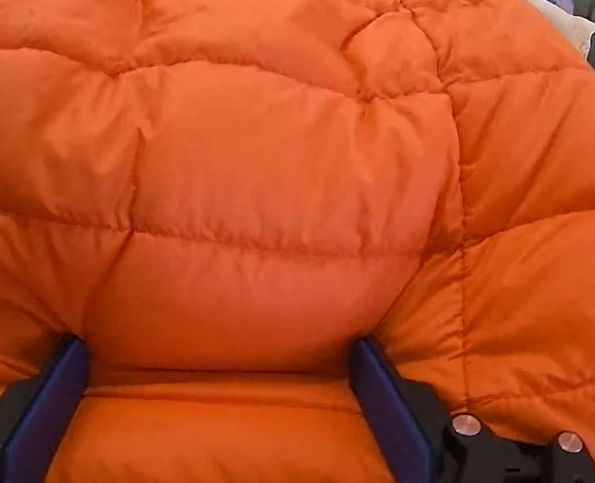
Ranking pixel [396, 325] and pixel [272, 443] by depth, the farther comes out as pixel [396, 325].
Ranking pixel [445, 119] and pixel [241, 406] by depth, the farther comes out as pixel [445, 119].
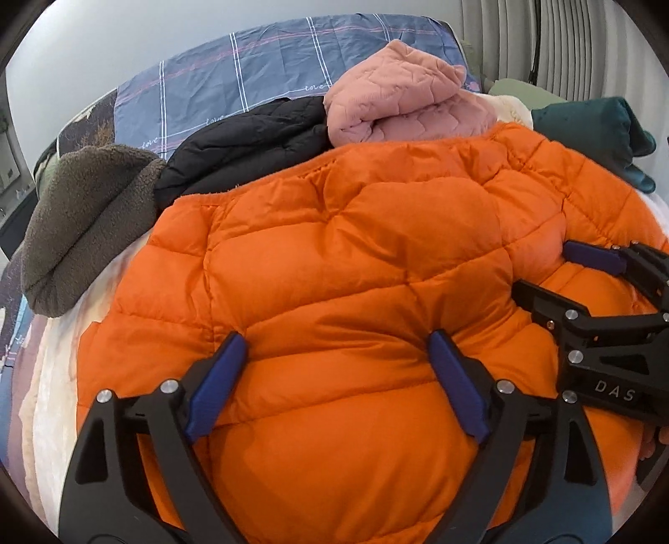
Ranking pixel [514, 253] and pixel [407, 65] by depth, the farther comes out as pixel [407, 65].
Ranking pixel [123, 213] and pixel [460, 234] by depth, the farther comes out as pixel [123, 213].
